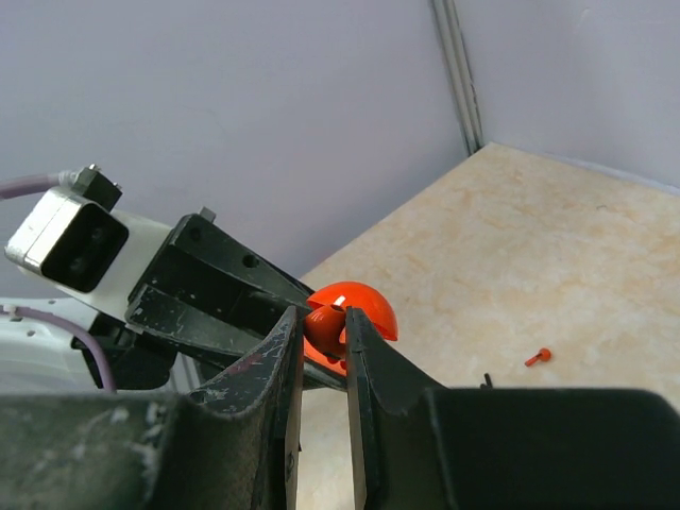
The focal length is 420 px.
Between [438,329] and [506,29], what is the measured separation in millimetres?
511

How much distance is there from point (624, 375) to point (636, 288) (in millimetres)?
129

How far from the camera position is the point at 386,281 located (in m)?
0.709

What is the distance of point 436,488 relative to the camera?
3.9 centimetres

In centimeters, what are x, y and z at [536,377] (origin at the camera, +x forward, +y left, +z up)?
(49.1, -23.3, -14.2)

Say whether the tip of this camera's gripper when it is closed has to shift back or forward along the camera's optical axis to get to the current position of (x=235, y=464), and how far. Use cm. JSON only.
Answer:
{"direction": "back", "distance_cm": 10.1}

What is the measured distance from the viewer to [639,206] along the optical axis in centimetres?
60.8

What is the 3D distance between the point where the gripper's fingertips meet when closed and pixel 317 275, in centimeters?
64.6

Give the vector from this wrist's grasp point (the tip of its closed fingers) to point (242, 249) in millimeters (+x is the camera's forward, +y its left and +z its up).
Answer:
(81, 50, 25)

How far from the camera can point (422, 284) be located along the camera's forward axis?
26.42 inches

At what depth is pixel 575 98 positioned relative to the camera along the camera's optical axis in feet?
2.151

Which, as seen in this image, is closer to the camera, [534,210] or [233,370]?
[233,370]

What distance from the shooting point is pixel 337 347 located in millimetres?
152

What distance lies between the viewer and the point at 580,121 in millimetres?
673

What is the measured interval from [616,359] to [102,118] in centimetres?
74.4

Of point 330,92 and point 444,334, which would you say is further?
point 330,92

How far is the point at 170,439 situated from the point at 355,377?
0.208 ft

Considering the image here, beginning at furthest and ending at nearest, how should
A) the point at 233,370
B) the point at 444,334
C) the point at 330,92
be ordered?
1. the point at 330,92
2. the point at 444,334
3. the point at 233,370

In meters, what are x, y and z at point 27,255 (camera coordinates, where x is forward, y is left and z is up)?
(0.188, 0.143, 0.001)

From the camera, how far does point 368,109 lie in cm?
78.6

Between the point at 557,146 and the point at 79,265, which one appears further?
the point at 557,146

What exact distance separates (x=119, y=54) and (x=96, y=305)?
1.665ft

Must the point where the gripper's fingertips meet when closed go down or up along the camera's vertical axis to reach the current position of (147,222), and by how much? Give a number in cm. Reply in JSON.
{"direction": "up", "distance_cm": 4.0}

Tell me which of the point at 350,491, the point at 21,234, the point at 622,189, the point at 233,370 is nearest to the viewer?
the point at 233,370

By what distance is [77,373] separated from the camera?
338mm

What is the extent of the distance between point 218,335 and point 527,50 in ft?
2.306

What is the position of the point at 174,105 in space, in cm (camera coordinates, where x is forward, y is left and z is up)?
(63.5, 25.4, 23.5)
